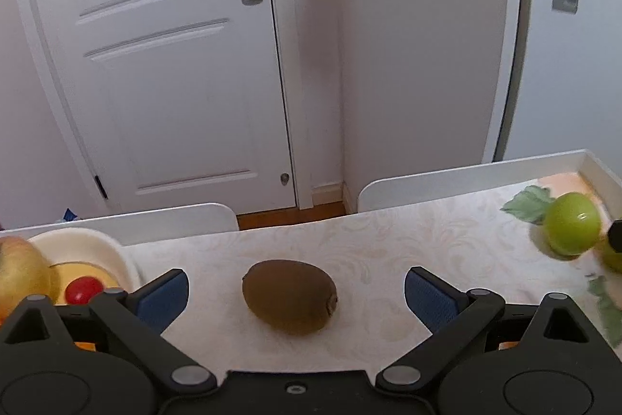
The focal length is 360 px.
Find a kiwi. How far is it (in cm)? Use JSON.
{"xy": [292, 297], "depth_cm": 21.9}
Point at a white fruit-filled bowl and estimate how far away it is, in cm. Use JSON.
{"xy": [92, 247], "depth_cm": 27.1}
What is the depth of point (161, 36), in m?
0.968
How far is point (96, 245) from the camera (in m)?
0.269
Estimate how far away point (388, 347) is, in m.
0.214
